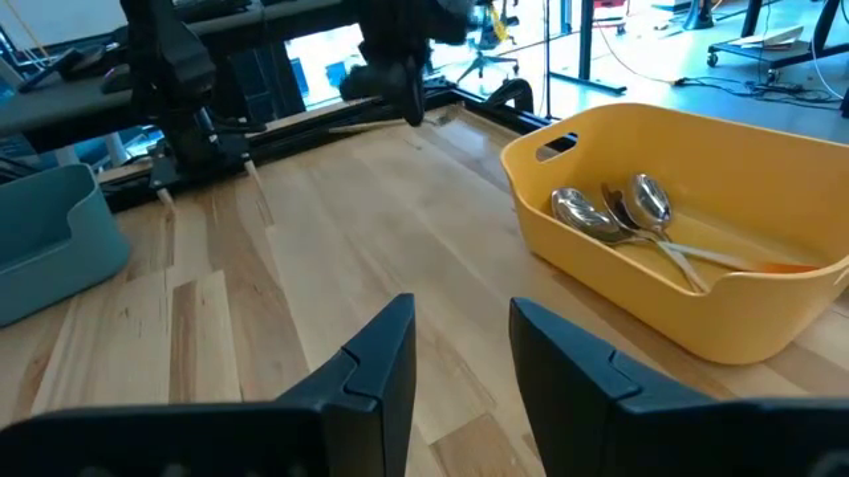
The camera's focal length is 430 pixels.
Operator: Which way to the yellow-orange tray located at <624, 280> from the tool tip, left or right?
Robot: right
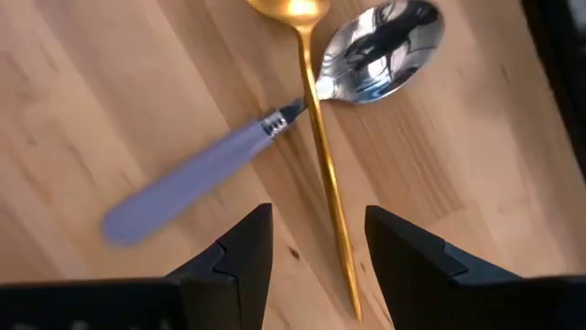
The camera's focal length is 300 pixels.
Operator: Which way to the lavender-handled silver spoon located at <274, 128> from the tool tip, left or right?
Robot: left
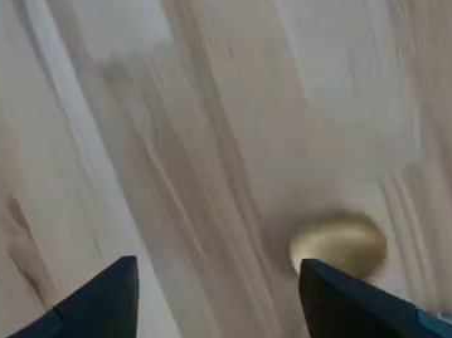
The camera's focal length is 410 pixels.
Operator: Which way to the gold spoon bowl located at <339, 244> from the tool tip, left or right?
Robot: right
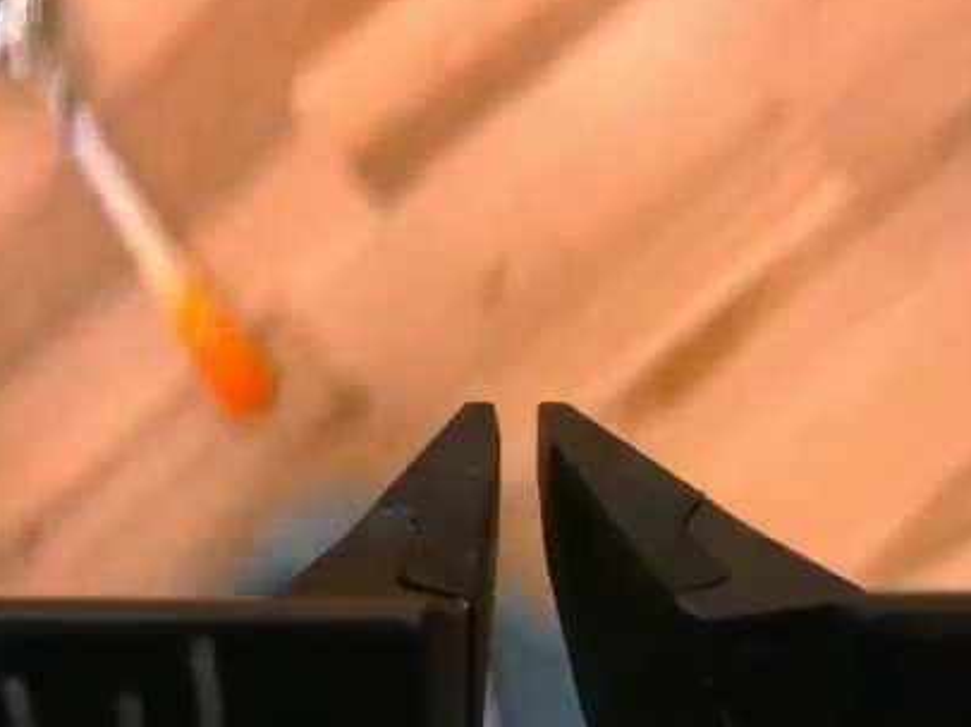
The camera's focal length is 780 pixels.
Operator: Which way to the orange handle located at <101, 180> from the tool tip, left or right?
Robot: left
